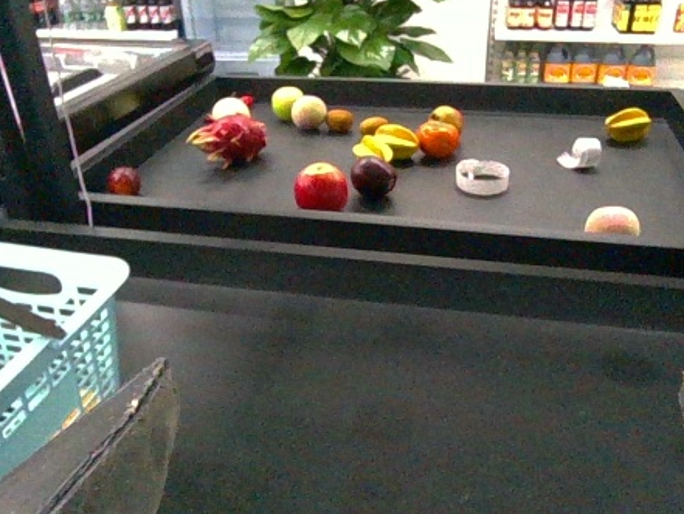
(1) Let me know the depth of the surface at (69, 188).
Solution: 99.1 cm, roughly.
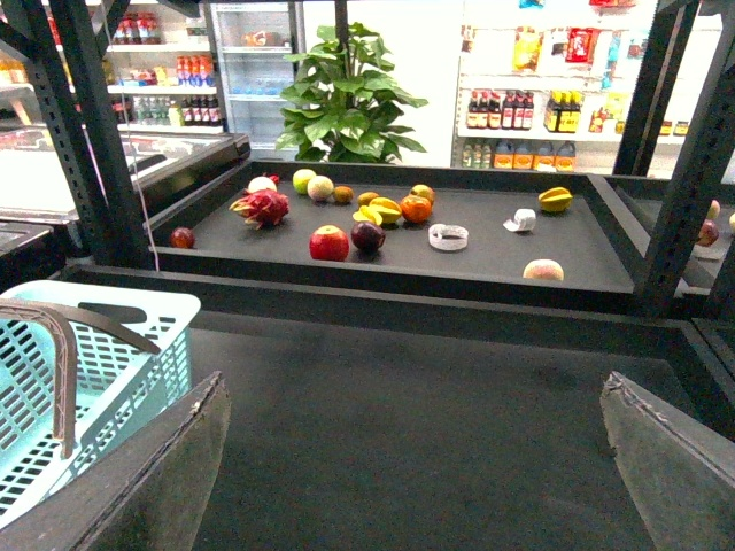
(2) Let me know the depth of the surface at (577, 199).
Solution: 143.5 cm, roughly.
